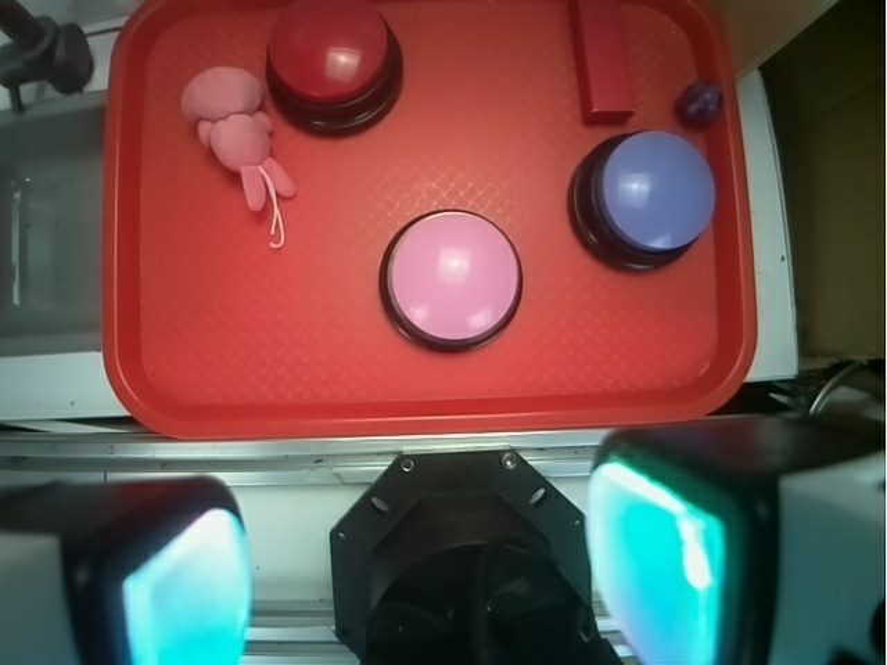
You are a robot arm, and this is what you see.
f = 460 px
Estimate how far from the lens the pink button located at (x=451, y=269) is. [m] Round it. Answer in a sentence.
Its depth is about 0.25 m.

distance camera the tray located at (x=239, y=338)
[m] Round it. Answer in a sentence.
It's about 0.28 m away.

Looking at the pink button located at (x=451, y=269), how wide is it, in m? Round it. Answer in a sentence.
I'd say 0.08 m.

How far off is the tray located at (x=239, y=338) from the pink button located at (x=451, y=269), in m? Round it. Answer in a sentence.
It's about 0.14 m.

